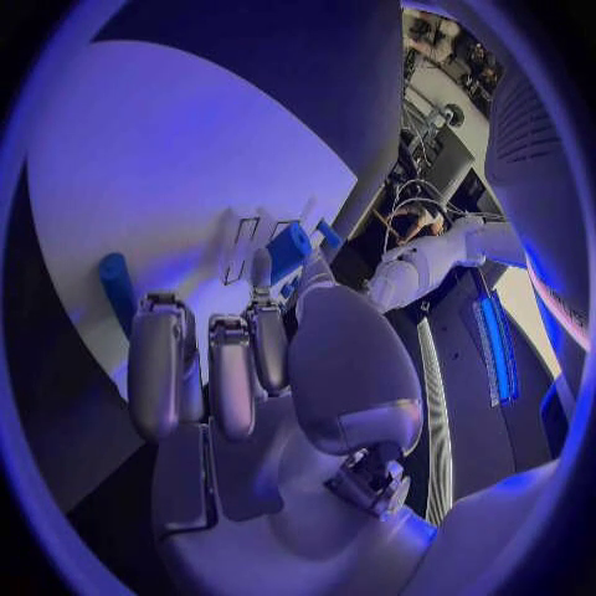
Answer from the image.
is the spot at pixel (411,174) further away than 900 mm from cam No
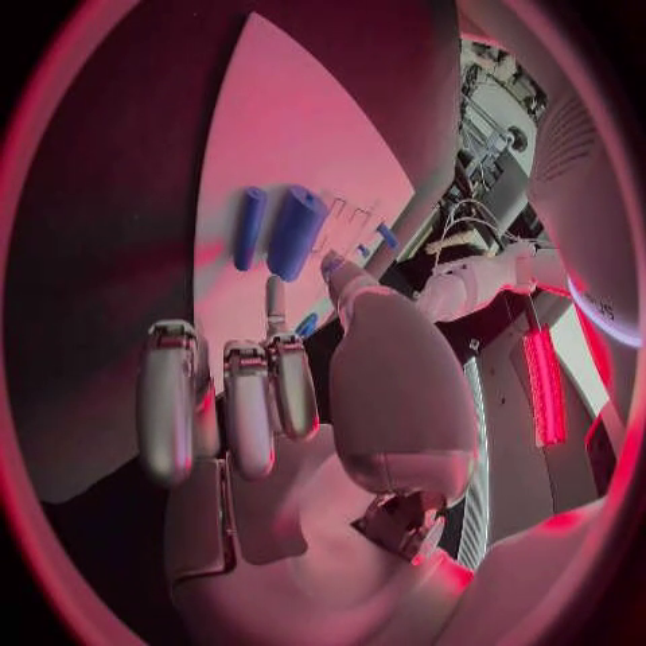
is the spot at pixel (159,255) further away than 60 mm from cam Yes
